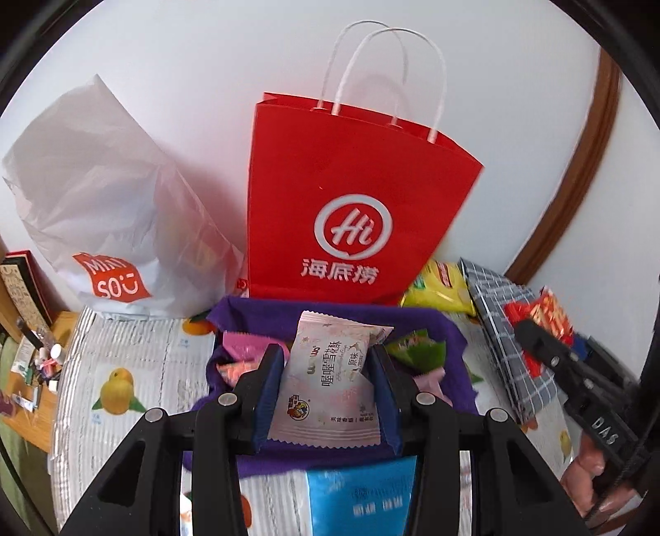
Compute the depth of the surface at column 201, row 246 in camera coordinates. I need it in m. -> ~0.266 m
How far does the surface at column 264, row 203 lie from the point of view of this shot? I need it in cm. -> ~23.1 cm
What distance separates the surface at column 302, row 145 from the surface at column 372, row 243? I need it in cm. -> ~13.5 cm
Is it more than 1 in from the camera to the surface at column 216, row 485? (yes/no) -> yes
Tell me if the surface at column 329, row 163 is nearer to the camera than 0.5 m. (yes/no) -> yes
